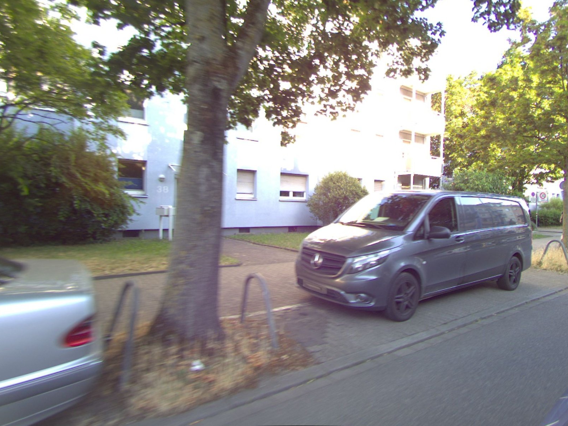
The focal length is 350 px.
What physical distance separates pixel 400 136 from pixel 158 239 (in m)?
16.4

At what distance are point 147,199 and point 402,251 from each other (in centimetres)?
1190

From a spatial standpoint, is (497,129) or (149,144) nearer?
(497,129)

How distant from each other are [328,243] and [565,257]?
8.04m

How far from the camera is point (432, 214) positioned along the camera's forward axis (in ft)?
20.4

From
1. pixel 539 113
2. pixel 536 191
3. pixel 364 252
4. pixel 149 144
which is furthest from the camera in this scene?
pixel 536 191

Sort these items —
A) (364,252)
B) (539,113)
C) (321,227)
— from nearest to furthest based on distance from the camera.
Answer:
(364,252), (321,227), (539,113)

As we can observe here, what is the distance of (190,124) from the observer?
3.54 meters

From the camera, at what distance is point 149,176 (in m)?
14.3

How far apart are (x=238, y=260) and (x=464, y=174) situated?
1869cm

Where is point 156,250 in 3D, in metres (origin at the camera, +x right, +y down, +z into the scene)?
(-3.39, 0.95, 9.57)

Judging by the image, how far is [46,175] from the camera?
10212 mm

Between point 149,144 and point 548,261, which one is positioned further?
point 149,144

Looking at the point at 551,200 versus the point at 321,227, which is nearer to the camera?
the point at 321,227

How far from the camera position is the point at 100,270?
7266 mm

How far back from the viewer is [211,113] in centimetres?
357

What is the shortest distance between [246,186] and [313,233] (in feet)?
38.2

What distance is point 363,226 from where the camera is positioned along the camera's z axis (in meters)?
5.52

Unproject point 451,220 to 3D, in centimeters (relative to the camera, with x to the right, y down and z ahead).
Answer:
(278, 13, 574)

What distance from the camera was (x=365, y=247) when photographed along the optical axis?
471cm

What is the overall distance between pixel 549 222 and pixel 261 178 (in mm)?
29015

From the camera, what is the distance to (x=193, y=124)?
11.5 ft

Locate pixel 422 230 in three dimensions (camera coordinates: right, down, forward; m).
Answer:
(2.04, 0.25, 5.07)
